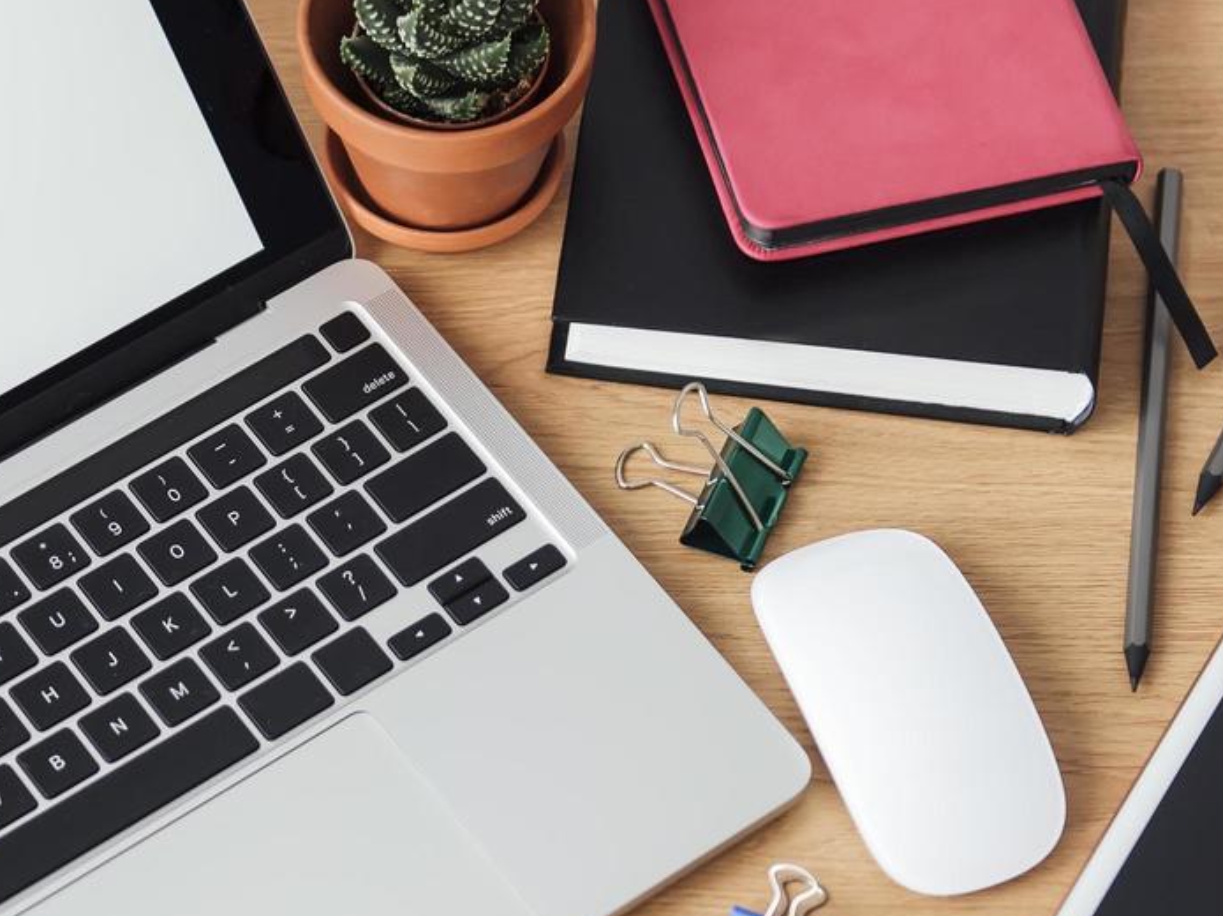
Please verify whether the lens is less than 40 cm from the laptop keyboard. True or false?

False.

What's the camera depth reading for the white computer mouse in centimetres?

About 78.0 cm from the camera.

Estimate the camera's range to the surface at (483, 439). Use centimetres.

Close to 82.1 cm.

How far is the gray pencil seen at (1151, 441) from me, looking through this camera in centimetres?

Around 83.2 cm.

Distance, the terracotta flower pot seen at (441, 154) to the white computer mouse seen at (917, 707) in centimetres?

Around 20.5 cm.

